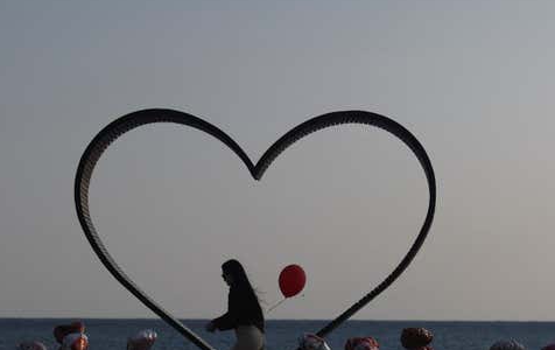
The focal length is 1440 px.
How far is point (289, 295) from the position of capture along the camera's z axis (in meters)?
18.8

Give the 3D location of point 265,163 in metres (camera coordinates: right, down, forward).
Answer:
(-0.17, -0.15, 19.78)

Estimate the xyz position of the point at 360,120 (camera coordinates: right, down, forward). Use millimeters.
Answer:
(1129, -735, 19541)

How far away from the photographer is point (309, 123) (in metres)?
19.5

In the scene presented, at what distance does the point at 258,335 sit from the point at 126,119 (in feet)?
13.8

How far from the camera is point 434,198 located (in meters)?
20.0

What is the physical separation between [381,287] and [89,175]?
4.32 meters

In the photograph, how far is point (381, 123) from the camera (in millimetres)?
19548

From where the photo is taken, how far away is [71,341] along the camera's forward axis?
28600 millimetres

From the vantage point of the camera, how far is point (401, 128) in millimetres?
19540

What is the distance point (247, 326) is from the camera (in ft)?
53.5

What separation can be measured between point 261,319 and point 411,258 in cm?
410

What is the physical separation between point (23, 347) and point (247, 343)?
1758 cm

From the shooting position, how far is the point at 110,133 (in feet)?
63.2

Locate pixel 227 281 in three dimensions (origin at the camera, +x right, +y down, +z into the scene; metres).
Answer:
(-0.56, 1.22, 16.42)

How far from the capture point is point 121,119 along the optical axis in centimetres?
1916
